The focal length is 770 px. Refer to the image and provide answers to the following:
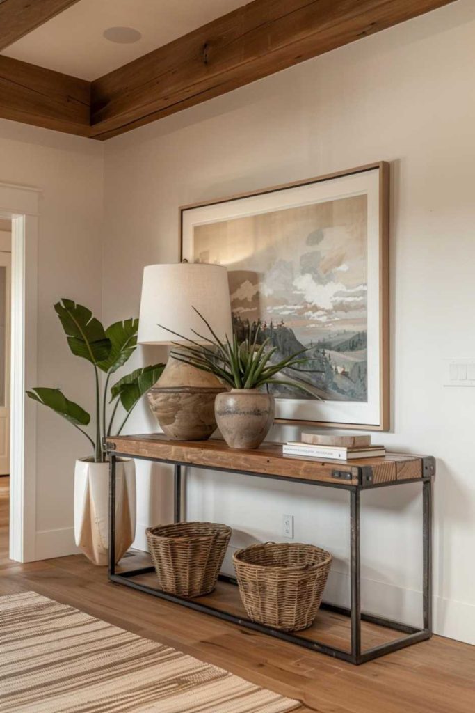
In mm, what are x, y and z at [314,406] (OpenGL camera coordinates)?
(358, -233, -3607)

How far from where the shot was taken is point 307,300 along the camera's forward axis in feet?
12.0

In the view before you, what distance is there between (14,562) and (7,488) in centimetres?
281

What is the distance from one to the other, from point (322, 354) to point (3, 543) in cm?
260

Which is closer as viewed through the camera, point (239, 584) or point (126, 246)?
point (239, 584)

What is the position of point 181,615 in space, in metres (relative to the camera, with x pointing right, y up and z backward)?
(-0.25, -1.14, -3.41)

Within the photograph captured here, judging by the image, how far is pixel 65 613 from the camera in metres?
3.39

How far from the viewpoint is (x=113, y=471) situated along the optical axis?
4.04 metres

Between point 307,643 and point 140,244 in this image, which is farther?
point 140,244

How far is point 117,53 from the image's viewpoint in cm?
416

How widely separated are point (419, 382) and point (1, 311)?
19.1 ft

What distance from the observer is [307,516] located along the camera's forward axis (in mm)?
3641

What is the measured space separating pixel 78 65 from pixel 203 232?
3.95 feet

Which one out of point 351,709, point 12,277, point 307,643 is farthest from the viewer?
point 12,277

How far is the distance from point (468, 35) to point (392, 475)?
1764mm

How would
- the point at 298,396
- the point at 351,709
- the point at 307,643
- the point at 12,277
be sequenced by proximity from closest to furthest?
the point at 351,709
the point at 307,643
the point at 298,396
the point at 12,277

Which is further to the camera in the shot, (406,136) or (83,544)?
(83,544)

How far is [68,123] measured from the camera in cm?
455

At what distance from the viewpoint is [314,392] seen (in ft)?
11.8

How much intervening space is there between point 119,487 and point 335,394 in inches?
55.1

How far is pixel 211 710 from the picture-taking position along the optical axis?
2.42 metres

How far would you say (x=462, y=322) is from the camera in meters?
3.07

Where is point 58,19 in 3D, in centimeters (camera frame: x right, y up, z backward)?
(-85, 161, -368)
